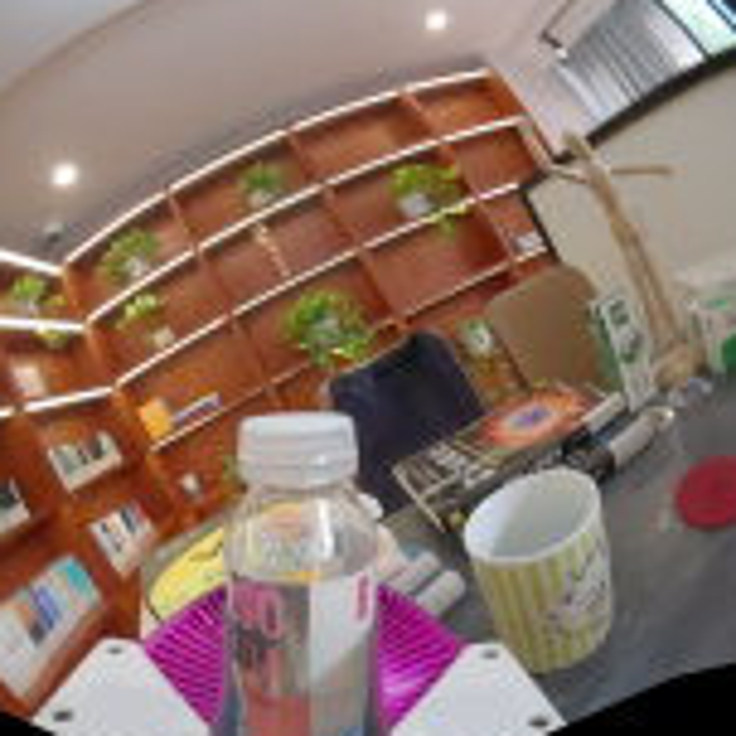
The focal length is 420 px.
1. Tell me how far into the scene the surface at 399,331 sits, measured from the camera. No need to be exact.
Looks like 227 cm.
2. Camera distance of the surface at 336,239? No need to be exact.
It's about 236 cm away.
3. What's the distance from my viewpoint to the surface at 55,225? No need to be exact.
I'd estimate 194 cm.
4. Is the surface at 249,75 located more distant from the camera compared to the surface at 16,394? Answer yes or no.
Yes.
5. Tell me: the surface at 607,583 or the surface at 16,607, which is nearer the camera?
That's the surface at 607,583.
